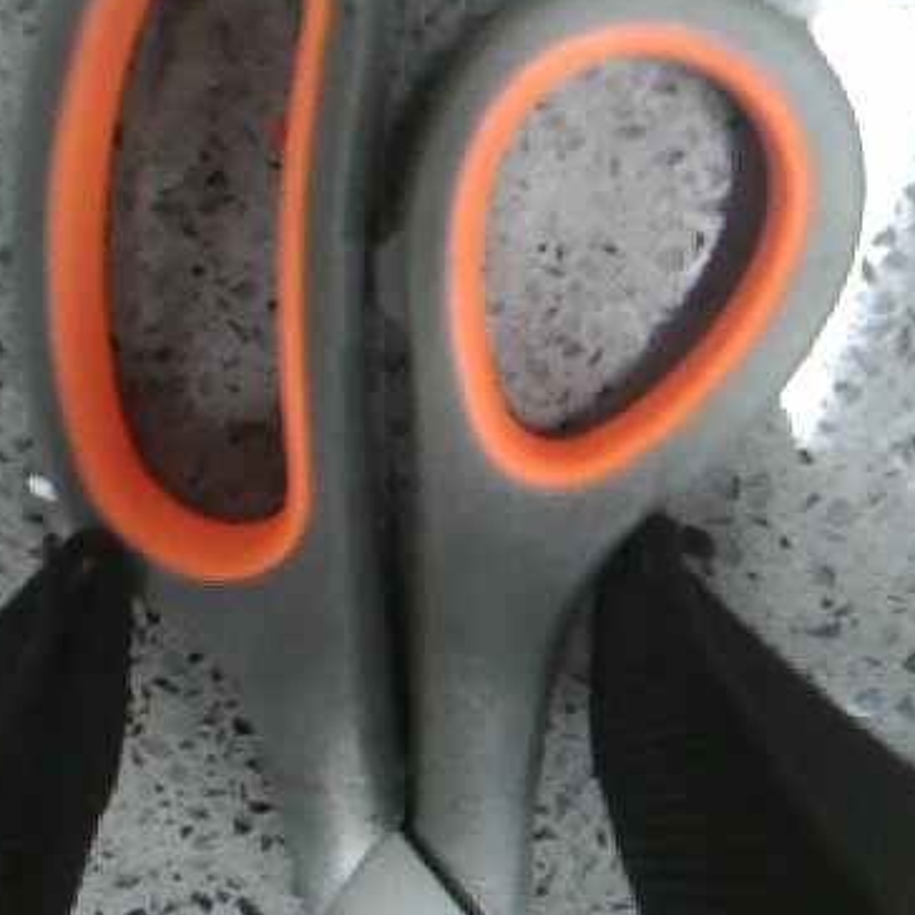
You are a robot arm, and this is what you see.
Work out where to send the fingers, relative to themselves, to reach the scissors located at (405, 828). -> right 0.2 in / down 0.8 in / back 0.1 in
